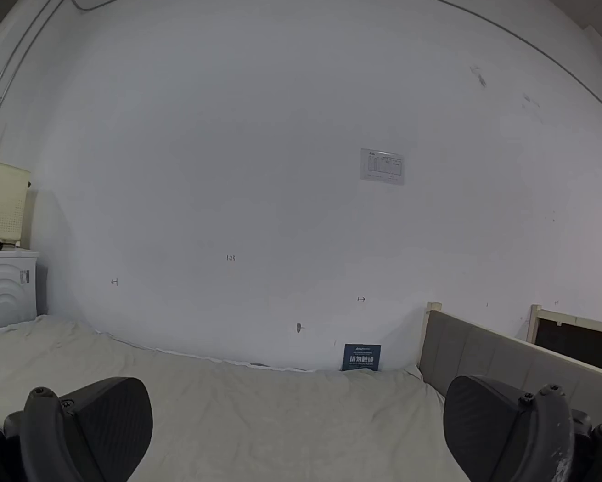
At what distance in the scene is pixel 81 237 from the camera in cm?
113.4

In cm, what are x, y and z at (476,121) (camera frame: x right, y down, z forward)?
(104.8, -72.7, 123.2)

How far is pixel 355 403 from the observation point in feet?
2.480

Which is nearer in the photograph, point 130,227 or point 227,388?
point 227,388

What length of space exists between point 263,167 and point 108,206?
2.847ft

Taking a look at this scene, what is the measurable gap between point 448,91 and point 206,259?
1641 mm

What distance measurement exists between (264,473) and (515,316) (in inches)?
60.39

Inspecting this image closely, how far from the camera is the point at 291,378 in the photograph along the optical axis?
945 mm

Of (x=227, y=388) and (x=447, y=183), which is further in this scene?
(x=447, y=183)

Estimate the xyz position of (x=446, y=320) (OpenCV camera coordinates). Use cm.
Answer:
(58.4, 31.2, 91.2)

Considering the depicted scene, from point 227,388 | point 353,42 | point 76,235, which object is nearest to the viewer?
point 227,388

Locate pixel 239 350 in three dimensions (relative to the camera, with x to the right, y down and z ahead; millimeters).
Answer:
(-284, 501, 1108)

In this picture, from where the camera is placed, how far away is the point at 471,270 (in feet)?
3.822

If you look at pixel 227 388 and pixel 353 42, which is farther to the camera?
pixel 353 42

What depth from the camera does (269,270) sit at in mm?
1145

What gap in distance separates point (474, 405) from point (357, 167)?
1217 millimetres

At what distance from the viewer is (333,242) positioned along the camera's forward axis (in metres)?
1.163

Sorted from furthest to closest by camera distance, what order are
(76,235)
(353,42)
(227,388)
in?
(353,42) > (76,235) > (227,388)

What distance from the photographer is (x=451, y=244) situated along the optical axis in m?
1.174

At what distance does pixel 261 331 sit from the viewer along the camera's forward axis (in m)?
1.121

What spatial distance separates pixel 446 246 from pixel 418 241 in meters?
0.166

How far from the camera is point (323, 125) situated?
1.199 metres

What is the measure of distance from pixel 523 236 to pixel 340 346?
126.0 centimetres
